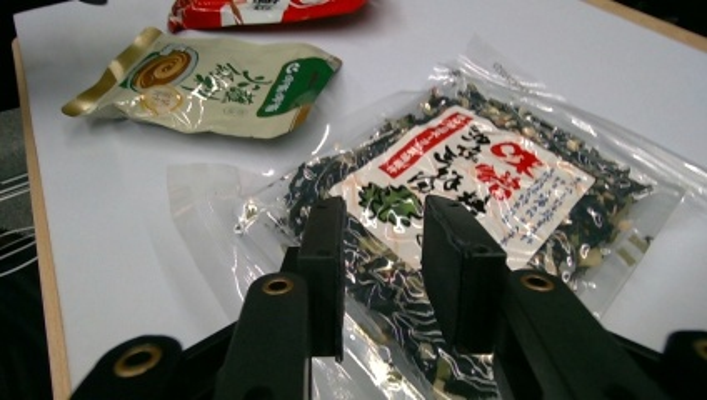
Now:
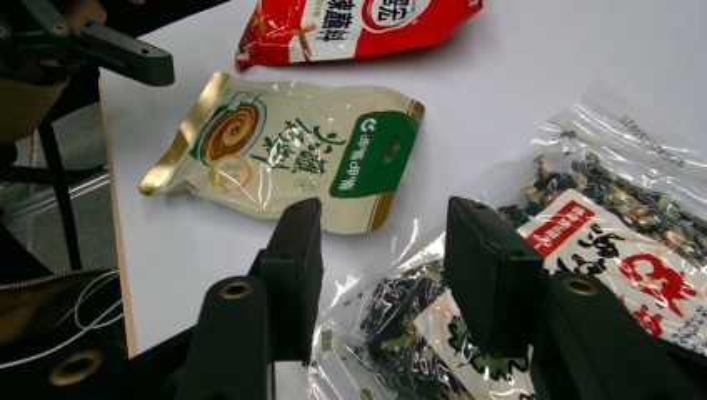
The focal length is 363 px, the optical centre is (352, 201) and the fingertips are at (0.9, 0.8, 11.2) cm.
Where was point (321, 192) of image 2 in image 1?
[249, 115]
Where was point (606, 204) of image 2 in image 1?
[482, 115]
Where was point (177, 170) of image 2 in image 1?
[106, 96]
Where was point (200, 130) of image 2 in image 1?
[131, 68]
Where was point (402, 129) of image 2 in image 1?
[321, 68]
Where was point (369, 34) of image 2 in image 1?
[294, 8]
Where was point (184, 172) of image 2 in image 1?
[113, 97]
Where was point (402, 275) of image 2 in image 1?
[318, 161]
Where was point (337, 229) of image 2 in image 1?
[262, 135]
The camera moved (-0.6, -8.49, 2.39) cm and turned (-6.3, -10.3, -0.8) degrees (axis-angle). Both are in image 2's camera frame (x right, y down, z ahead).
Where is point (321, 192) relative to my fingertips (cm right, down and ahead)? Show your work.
In image 1: (249, 115)
Lens distortion: small
With the camera's turn undone = (249, 115) rotated by (6.3, 10.3, 0.8) degrees = (316, 74)
Shift in y = 74 − 192 = -118 px
Pixels from centre = 74 − 201 = -127 px
Depth = (focal length × move down − pixels from centre × move ahead) / shift = (363 × (-8.49) − (-127) × 2.39) / (-118) = (-3081.87 − (-303.53)) / (-118) = -2778.34 / (-118) = 23.5 cm
Right of the camera = (x − centre x) × depth / focal length = (321 − 352) × 23.5 / 363 = -2.0 cm
Down from the camera = (y − centre y) × depth / focal length = (192 − 201) × 23.5 / 363 = -0.6 cm
Offset = (right, down, depth) − fingertips = (-2.0, -0.6, 23.5) − (0.9, 0.8, 11.2) = (-2.9, -1.4, 12.3) cm
Between the fingers? no
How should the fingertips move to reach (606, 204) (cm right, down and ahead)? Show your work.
In image 1: (482, 115)
Lens distortion: small
With the camera's turn undone = (482, 115) rotated by (6.3, 10.3, 0.8) degrees = (570, 64)
Shift in y = 64 − 204 = -140 px
Pixels from centre = 64 − 201 = -137 px
Depth = (focal length × move down − pixels from centre × move ahead) / shift = (363 × (-8.49) − (-137) × 2.39) / (-140) = (-3081.87 − (-327.43)) / (-140) = -2754.44 / (-140) = 19.7 cm
Right of the camera ≈ 14.0 cm
Down from the camera ≈ 0.2 cm
Offset = (right, down, depth) − fingertips = (14.0, 0.2, 19.7) − (0.9, 0.8, 11.2) = (13.1, -0.6, 8.5) cm
Between the fingers? no
